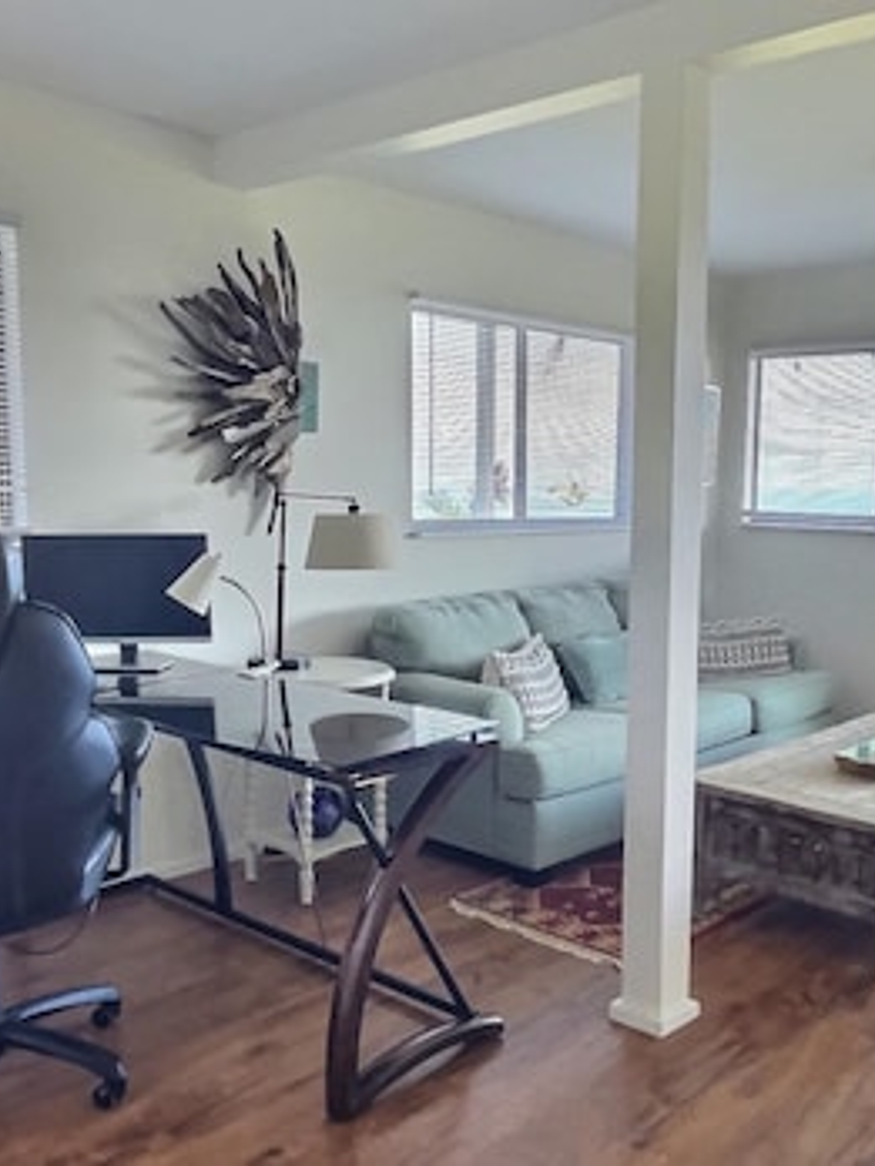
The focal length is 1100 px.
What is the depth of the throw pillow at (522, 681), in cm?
390.6
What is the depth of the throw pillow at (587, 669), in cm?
430.9
